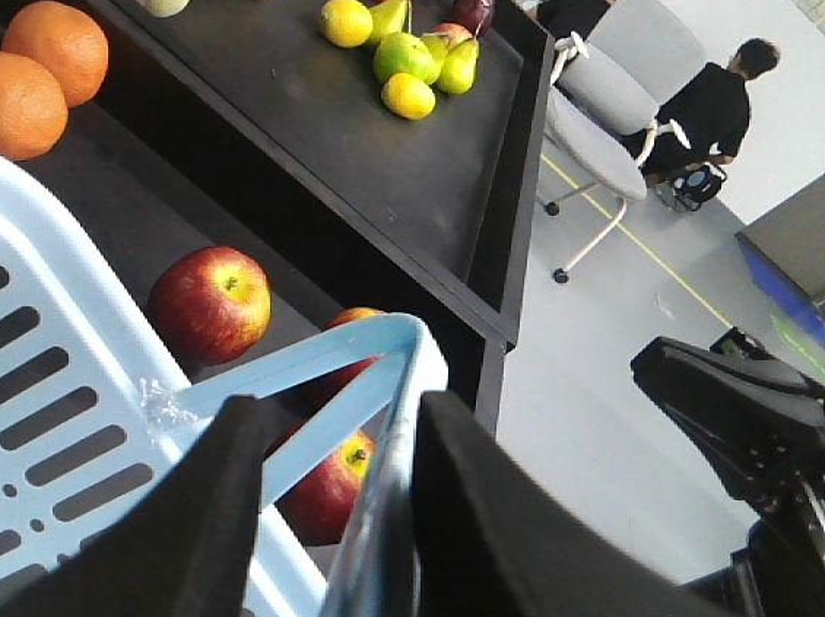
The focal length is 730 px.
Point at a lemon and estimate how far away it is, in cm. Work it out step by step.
Position in the image: (346, 22)
Edges: (320, 21), (373, 21)
Size in the image = 373 - 320 = 53 px
Real size: about 7.4 cm
Depth = focal length * real size / size in the image = 730 * 7.4 / 53 = 101.9 cm
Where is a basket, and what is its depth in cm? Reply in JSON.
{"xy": [44, 409], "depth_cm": 26.7}
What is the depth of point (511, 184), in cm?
96.5
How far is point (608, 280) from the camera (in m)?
3.266
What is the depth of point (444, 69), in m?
1.134
